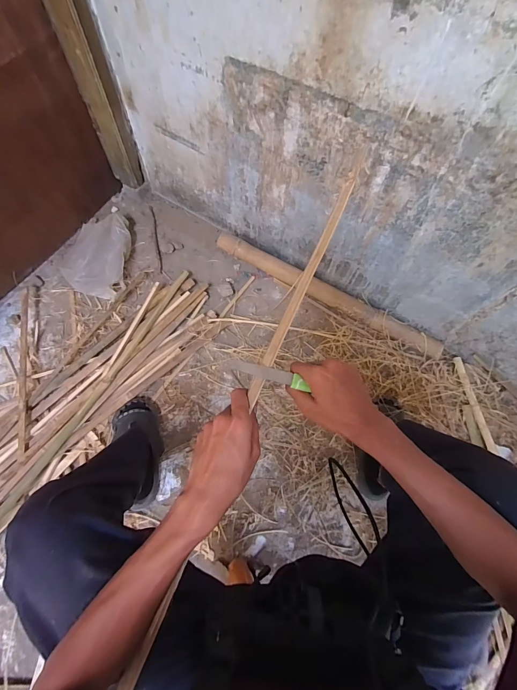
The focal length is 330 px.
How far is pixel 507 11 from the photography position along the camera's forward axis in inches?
18.55

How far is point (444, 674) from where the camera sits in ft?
1.491

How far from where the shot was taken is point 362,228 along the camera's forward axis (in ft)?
3.000

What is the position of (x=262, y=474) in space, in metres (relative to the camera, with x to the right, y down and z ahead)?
(0.012, 0.380, 0.960)

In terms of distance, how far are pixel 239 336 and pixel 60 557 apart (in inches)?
31.46

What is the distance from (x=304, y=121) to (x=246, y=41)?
192 mm

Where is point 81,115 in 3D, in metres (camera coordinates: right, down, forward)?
(-0.574, -0.744, 1.062)

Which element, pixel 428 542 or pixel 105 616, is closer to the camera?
pixel 105 616

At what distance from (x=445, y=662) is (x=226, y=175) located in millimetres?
1195

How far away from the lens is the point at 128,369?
1.010 m

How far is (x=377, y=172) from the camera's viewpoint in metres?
0.763

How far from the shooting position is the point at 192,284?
45.33 inches

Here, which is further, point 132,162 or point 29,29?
point 132,162

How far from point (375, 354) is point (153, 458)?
763 mm

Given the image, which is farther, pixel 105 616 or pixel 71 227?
pixel 71 227

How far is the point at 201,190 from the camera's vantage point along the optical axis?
1164 mm

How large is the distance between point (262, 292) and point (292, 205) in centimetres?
31.6

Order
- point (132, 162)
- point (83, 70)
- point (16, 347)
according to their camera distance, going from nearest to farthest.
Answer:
point (83, 70), point (16, 347), point (132, 162)

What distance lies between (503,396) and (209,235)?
1.178 metres

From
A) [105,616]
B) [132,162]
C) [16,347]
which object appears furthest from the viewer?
[132,162]

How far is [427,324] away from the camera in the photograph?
1.085 metres

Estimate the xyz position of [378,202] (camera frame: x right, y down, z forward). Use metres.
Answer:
(0.301, -0.358, 0.822)

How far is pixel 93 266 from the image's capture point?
1.140 meters
